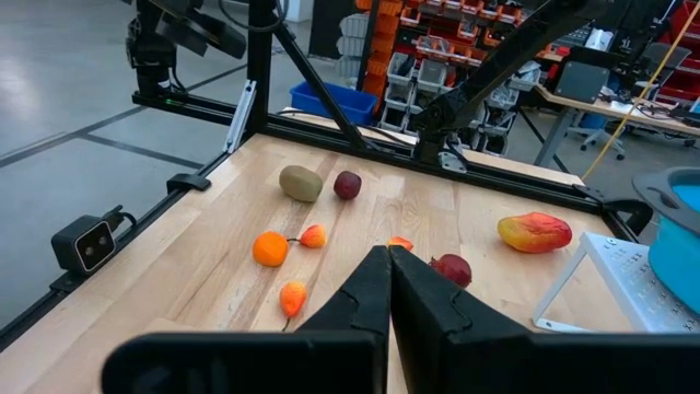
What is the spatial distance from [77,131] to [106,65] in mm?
1482

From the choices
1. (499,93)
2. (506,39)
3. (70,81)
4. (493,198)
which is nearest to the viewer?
(506,39)

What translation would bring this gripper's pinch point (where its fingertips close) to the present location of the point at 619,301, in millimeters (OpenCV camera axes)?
(219, 69, 192)

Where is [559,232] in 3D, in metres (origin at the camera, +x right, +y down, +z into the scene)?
(0.319, 0.051, 0.543)

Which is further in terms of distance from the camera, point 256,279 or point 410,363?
point 256,279

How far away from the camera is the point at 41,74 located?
2860 mm

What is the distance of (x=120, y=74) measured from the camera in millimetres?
3174

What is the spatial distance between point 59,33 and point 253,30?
462.5cm

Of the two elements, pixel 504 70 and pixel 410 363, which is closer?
pixel 410 363

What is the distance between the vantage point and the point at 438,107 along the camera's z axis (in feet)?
2.193

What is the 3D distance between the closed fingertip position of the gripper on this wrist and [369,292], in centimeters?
3.7

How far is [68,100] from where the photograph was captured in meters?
2.581

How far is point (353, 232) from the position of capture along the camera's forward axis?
52.3 centimetres

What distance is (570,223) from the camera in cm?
65.3

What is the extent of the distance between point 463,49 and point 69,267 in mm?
2243

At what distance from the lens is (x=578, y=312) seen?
46.2 cm

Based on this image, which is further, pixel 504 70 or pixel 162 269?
pixel 504 70

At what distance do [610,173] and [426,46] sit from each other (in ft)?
7.441

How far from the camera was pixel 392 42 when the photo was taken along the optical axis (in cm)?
243.9

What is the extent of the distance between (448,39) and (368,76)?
27.25 inches

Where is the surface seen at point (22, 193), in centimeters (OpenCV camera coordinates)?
(-158.9, -3.1, 169.0)

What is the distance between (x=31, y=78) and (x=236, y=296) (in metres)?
3.546

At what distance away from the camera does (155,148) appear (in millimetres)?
2235

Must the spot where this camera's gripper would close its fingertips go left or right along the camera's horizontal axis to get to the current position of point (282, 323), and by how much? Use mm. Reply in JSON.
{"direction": "left", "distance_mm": 84}

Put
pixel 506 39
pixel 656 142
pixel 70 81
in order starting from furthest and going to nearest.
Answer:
pixel 656 142, pixel 70 81, pixel 506 39

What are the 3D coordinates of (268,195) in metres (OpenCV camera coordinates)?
(-0.134, -0.007, 0.565)

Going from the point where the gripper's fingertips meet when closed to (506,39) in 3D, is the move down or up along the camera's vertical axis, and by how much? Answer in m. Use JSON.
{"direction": "up", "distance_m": 0.265}
